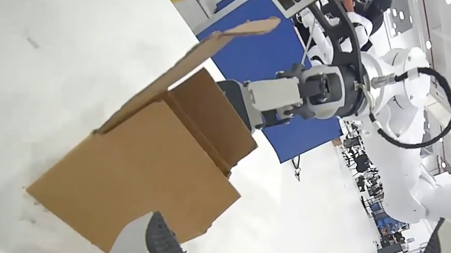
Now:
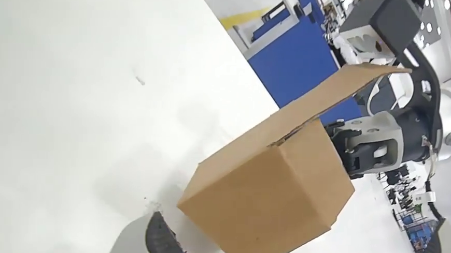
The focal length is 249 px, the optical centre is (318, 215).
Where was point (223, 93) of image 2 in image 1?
[156, 63]
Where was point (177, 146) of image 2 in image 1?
[82, 122]
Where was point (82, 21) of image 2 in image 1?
out of view
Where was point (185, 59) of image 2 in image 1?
[105, 20]
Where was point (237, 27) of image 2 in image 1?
out of view
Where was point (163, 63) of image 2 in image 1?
[72, 24]
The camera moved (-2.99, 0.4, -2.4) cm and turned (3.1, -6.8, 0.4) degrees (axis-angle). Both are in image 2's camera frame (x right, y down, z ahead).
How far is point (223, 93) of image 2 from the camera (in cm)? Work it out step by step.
Same point in image 1: (156, 63)
Lens distortion: too large to triangulate
Estimated depth ≈ 35.2 cm
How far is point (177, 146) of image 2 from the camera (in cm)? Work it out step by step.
Same point in image 1: (82, 122)
Lens distortion: too large to triangulate
Estimated depth ≈ 23.8 cm
